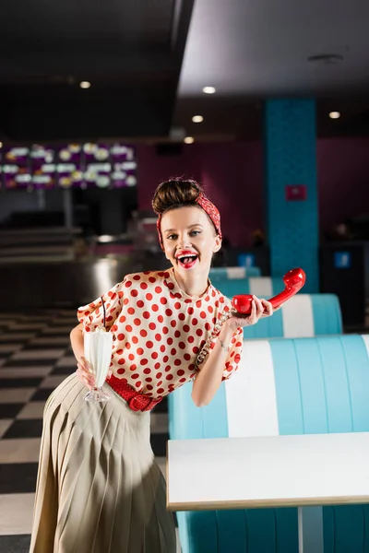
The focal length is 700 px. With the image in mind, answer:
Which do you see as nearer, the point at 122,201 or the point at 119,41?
the point at 119,41

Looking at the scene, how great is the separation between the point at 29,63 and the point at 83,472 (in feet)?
20.3

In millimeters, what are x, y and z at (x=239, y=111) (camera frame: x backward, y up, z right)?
(-8375, 1977, 659)

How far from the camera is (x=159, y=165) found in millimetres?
12266

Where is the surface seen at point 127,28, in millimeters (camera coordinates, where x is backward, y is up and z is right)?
(-6395, 2279, -520)

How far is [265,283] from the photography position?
445 centimetres

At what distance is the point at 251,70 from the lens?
5.91 m

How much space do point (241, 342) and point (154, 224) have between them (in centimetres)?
807

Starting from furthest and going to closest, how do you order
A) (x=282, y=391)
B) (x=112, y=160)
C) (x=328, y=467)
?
(x=112, y=160), (x=282, y=391), (x=328, y=467)

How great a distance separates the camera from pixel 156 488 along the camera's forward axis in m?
1.67

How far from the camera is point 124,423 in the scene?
5.26 ft

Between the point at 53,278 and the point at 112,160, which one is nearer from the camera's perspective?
the point at 53,278

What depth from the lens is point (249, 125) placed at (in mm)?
9805

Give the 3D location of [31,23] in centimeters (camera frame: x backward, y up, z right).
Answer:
(-605, 219, -132)

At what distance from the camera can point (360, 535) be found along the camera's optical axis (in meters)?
2.06

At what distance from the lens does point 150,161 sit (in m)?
12.2

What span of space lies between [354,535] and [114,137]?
891 cm

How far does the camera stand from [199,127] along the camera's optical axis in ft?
32.2

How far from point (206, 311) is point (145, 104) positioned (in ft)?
29.8

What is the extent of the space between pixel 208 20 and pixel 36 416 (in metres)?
2.69

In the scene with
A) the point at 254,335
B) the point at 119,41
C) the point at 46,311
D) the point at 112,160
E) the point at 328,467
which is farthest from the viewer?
the point at 112,160

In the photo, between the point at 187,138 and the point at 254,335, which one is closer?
the point at 254,335

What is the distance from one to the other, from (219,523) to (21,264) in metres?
8.16
